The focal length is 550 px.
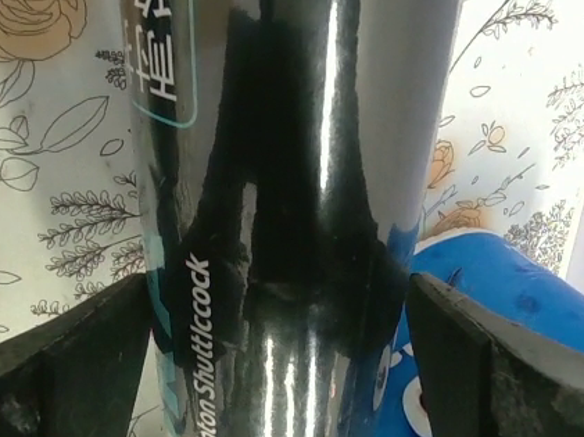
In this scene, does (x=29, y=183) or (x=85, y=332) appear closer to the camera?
(x=85, y=332)

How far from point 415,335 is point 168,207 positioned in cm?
7.4

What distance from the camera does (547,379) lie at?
0.247 ft

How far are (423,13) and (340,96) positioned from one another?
0.020 metres

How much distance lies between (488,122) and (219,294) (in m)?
0.139

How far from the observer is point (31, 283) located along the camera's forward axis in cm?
15.0

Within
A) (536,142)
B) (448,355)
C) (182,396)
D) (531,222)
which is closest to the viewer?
(448,355)

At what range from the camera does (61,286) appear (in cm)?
15.6

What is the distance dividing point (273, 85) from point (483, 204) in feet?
0.531

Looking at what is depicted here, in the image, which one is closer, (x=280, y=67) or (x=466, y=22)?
(x=280, y=67)

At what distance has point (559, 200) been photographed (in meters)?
0.250

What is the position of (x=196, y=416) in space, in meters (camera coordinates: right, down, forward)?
(-0.024, 0.049, 0.134)

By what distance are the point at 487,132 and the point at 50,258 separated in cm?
15.8

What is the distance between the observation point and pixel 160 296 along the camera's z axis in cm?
12.4

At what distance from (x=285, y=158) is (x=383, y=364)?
0.065 meters

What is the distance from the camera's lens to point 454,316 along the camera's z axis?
11.1 centimetres

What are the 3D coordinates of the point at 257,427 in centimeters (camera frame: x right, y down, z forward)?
(-0.8, 4.9, 12.7)

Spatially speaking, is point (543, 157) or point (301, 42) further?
point (543, 157)

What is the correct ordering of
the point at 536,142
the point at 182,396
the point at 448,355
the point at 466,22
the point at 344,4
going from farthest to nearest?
the point at 536,142 → the point at 466,22 → the point at 182,396 → the point at 448,355 → the point at 344,4

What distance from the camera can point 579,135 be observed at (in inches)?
9.18

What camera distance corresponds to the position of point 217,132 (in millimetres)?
93

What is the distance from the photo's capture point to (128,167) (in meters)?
0.147

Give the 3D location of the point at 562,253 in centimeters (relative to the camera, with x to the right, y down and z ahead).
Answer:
(13.6, 1.7, 27.5)
